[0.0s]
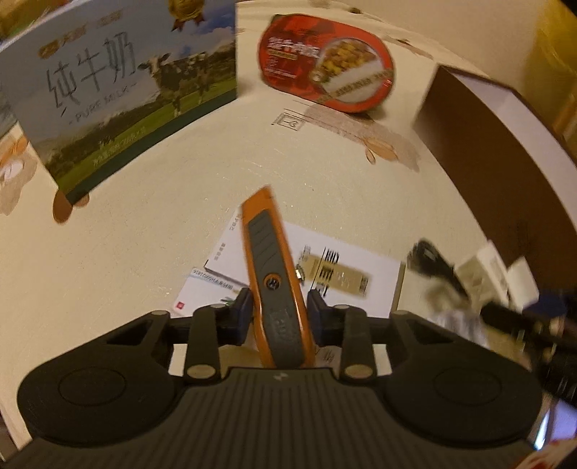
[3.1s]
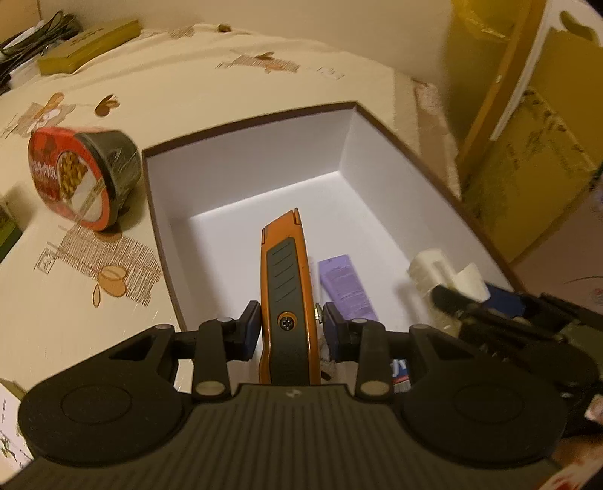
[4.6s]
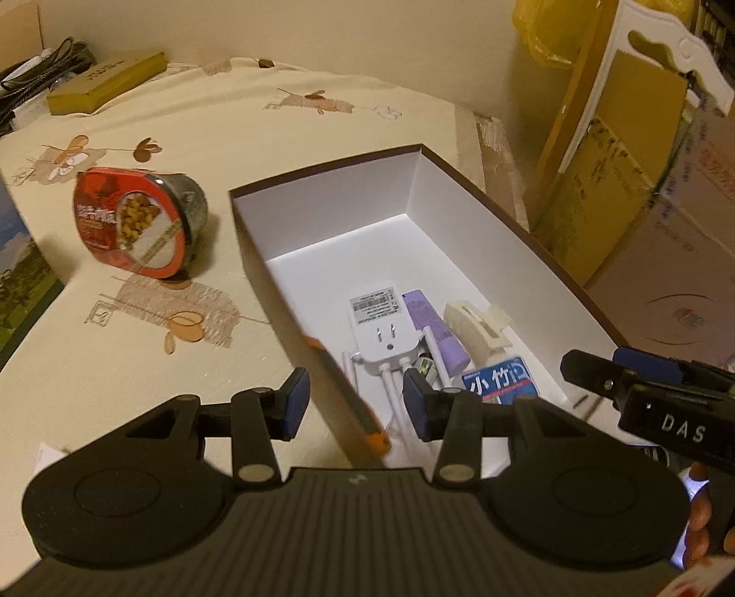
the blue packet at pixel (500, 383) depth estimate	30.7 centimetres
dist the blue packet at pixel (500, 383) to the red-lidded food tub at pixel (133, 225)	43.5 centimetres
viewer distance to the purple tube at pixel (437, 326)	35.2 centimetres
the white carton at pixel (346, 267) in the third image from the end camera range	19.3 centimetres
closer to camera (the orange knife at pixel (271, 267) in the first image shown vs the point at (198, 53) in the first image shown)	the orange knife at pixel (271, 267) in the first image shown
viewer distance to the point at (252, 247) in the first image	16.5 centimetres
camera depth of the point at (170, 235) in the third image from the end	23.8 centimetres
